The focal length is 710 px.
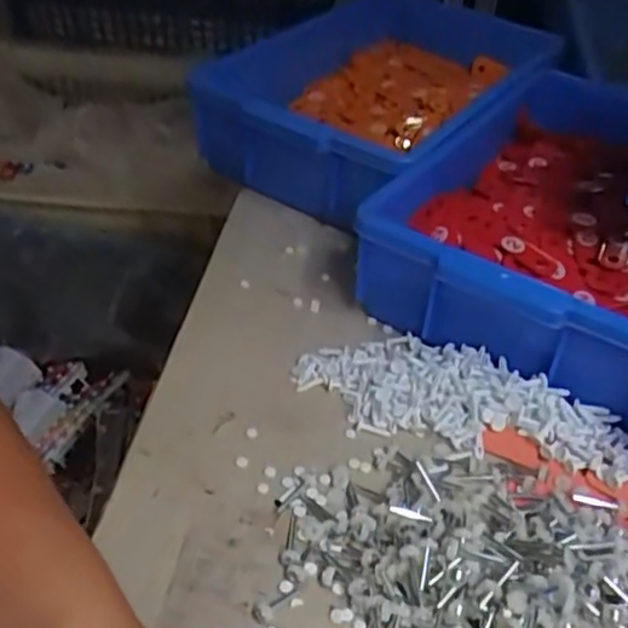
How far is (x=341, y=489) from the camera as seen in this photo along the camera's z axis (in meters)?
0.442

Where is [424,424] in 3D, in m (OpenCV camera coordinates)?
(0.075, 0.075, 0.482)

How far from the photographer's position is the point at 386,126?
729 mm

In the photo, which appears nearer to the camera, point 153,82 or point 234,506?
point 234,506

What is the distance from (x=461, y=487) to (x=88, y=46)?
4.757ft

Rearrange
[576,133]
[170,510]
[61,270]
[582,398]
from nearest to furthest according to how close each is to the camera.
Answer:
[170,510], [582,398], [576,133], [61,270]

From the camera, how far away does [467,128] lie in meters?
0.658

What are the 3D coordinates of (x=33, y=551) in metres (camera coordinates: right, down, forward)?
(-0.127, 0.107, 0.325)

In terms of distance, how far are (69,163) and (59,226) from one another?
10.30 inches

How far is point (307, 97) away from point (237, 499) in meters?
0.484

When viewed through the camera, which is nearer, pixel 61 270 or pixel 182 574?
pixel 182 574

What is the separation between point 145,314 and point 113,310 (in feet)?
0.187

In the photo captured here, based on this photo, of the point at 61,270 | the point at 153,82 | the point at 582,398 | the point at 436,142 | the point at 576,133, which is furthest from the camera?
the point at 153,82

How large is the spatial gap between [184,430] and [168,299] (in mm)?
615

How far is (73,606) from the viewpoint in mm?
298

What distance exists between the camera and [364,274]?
1.761 feet

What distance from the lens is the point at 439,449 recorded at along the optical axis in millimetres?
471

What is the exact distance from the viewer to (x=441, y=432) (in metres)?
0.479

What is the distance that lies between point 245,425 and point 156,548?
101 millimetres

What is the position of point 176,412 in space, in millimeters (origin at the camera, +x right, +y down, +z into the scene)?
(-93, 66, 483)

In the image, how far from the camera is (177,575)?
0.399 meters

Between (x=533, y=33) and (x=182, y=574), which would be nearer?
(x=182, y=574)

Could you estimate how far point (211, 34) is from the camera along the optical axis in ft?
4.862
